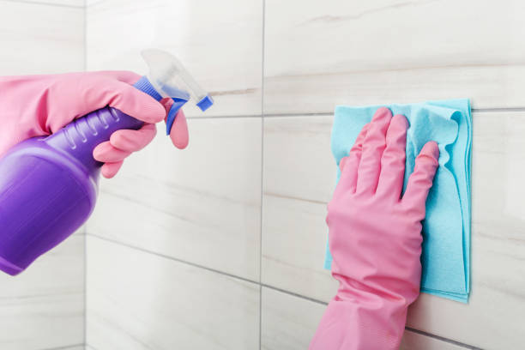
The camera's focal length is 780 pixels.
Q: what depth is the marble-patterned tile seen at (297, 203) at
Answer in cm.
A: approximately 101.1 centimetres
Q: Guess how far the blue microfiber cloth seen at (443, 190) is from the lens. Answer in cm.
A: approximately 86.5 centimetres
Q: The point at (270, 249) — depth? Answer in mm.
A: approximately 1048 millimetres
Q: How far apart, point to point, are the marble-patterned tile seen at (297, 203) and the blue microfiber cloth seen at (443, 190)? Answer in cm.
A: approximately 21.5 centimetres
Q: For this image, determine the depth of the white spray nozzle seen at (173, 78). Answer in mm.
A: approximately 897 millimetres
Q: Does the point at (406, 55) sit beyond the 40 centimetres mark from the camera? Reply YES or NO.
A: YES
